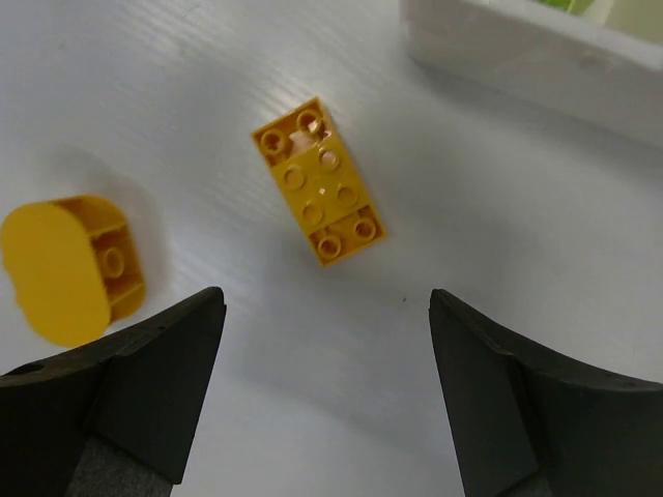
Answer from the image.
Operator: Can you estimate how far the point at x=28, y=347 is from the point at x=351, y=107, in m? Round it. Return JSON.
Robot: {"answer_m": 0.20}
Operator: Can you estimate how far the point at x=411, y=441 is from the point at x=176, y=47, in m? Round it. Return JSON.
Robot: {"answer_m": 0.22}
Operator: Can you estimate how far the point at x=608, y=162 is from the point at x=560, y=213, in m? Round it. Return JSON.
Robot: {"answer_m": 0.03}
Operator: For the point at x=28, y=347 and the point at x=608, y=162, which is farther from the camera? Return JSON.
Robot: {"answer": "point at x=28, y=347"}
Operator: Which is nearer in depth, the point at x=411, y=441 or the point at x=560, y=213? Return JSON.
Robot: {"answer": "point at x=560, y=213"}
